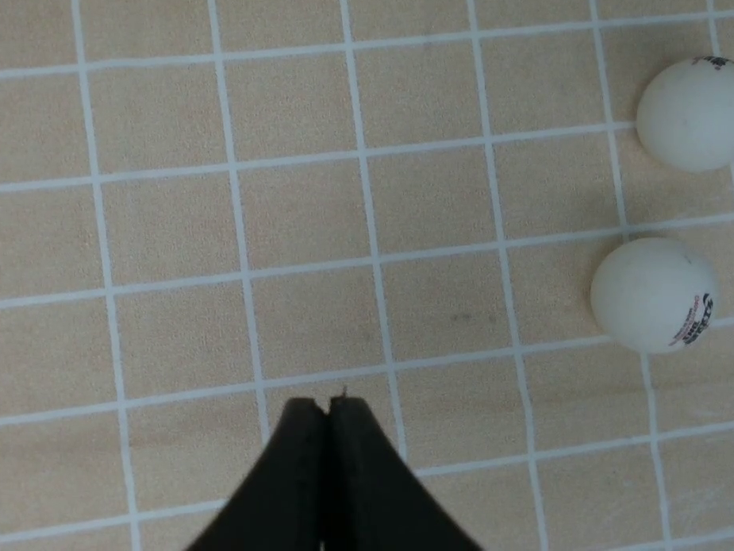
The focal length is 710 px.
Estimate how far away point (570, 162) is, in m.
0.269
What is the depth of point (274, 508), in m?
0.082
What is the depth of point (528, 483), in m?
0.261
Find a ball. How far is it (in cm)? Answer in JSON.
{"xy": [654, 294], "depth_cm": 23.0}
